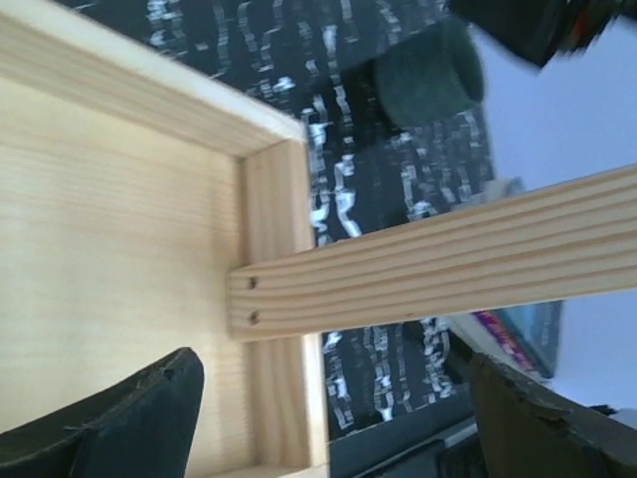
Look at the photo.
Prompt: How far should I advance the hand so its fingertips are level with the wooden tray at [95, 182] in cm? Roughly is fine. Spell it out.
Response: fourteen centimetres

Prompt: The wooden tray at [95, 182] is to the right of the end effector, true?
Response: no

